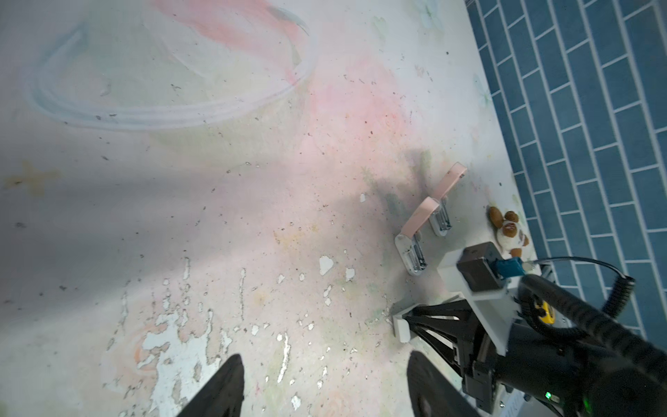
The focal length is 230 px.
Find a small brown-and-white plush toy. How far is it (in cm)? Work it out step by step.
Location: (512, 239)
Edge pixels: (496, 236), (521, 227)
Size in the image = √((521 - 496)² + (236 - 227)²) = 27 px
Physical size ≈ 5.2 cm
Distance from the camera = focal length × physical size / size in the image = 230 × 5.2 / 27 = 44.3 cm
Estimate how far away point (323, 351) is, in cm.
24.5
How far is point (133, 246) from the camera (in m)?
0.175
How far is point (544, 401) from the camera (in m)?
0.195
